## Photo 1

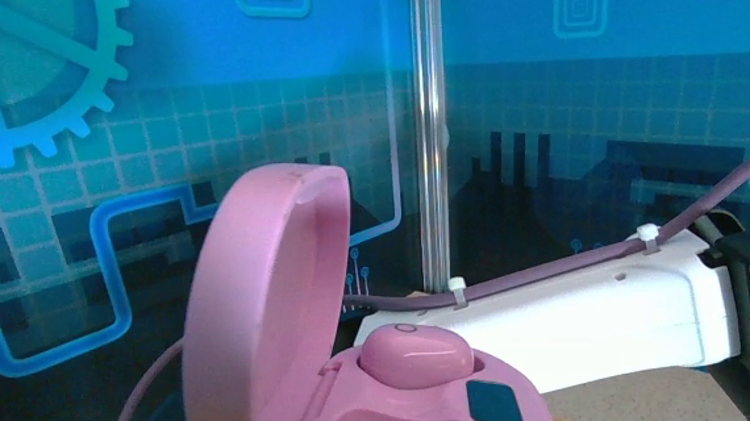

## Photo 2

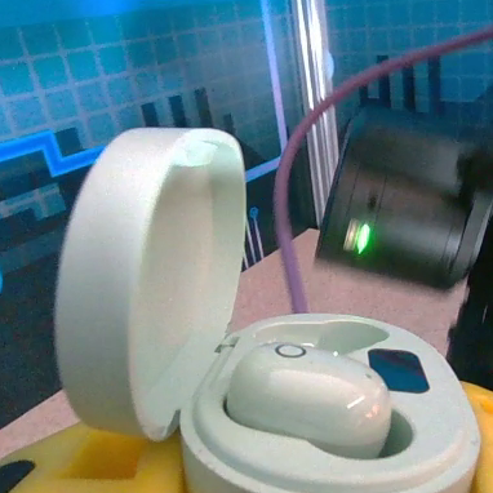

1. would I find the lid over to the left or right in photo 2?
left
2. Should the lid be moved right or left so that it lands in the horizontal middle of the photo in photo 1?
right
